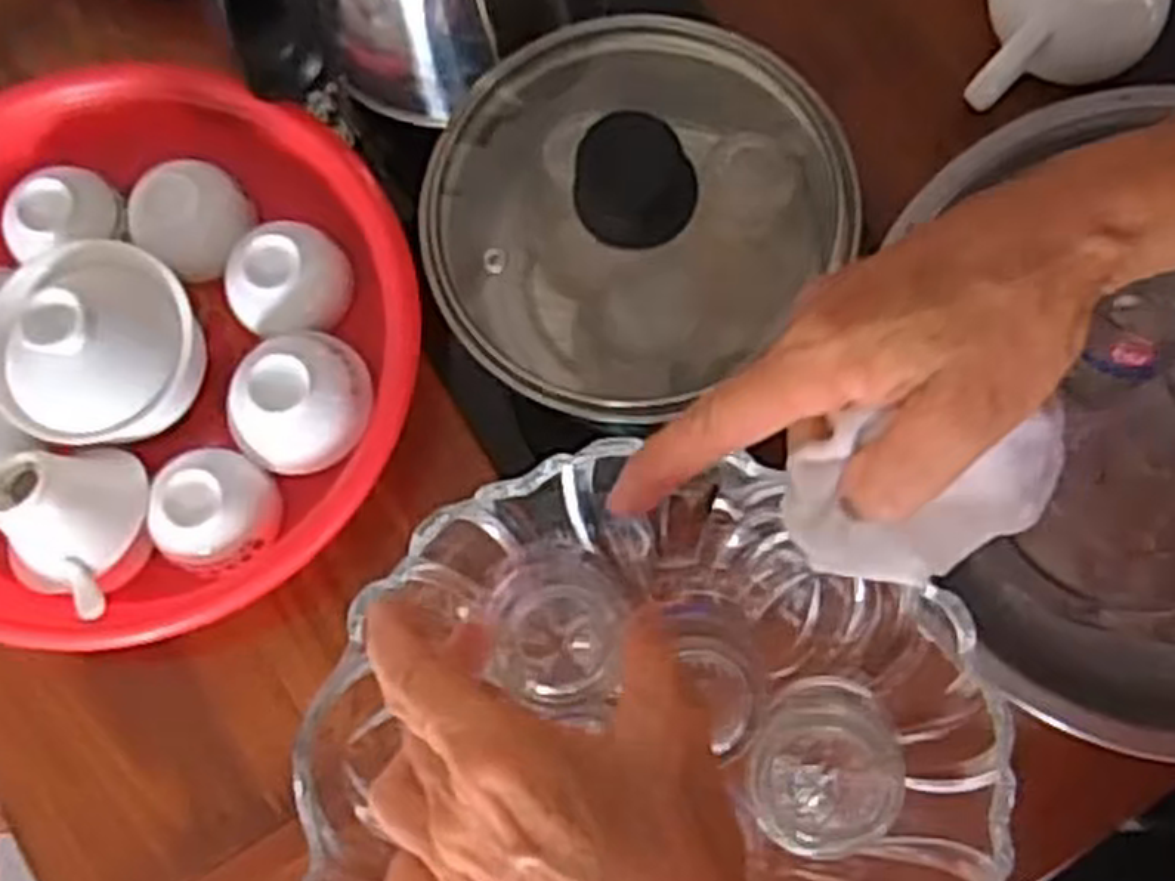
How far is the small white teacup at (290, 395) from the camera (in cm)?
49.1
